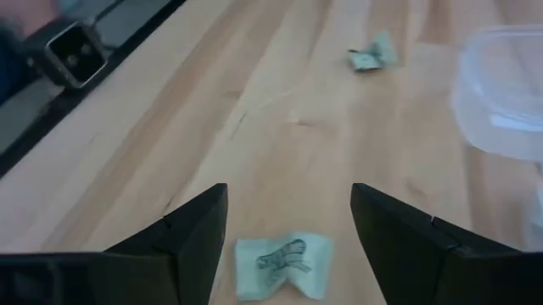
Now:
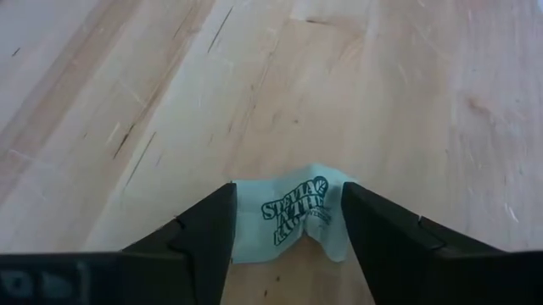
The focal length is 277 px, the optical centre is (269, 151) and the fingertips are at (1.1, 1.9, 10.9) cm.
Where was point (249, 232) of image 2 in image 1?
[247, 277]
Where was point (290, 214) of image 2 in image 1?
[277, 265]
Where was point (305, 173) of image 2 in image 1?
[289, 237]
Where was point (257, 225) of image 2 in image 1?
[253, 273]
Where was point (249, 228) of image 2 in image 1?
[246, 274]
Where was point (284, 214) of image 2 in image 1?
[273, 265]
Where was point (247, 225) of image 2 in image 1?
[245, 272]
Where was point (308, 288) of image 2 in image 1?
out of view
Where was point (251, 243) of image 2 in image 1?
[248, 286]
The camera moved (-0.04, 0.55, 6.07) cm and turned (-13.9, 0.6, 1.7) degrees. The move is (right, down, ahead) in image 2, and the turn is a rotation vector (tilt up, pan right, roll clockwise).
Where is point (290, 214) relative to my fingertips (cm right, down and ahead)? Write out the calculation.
Match in image 1: (277, 265)
Lens distortion: too large to triangulate
Estimated depth ≈ 10.1 cm
Right of the camera = (x − centre x) × depth / focal length = (290 − 269) × 10.1 / 277 = 0.8 cm
Down from the camera = (y − centre y) × depth / focal length = (214 − 151) × 10.1 / 277 = 2.3 cm
Offset = (right, down, depth) − fingertips = (0.8, 2.3, 10.1) − (1.1, 1.9, 10.9) = (-0.3, 0.4, -0.8) cm
If I closed now, would that point be between the fingertips? yes
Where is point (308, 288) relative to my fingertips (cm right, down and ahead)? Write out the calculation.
Match in image 1: out of view, so can't triangulate
Estimated depth ≈ 9.9 cm
Right of the camera = (x − centre x) × depth / focal length = (308 − 269) × 9.9 / 277 = 1.4 cm
Down from the camera = (y − centre y) × depth / focal length = (288 − 151) × 9.9 / 277 = 4.9 cm
Offset = (right, down, depth) − fingertips = (1.4, 4.9, 9.9) − (1.1, 1.9, 10.9) = (0.3, 3.0, -1.0) cm
If I closed now, would that point be between the fingertips? no
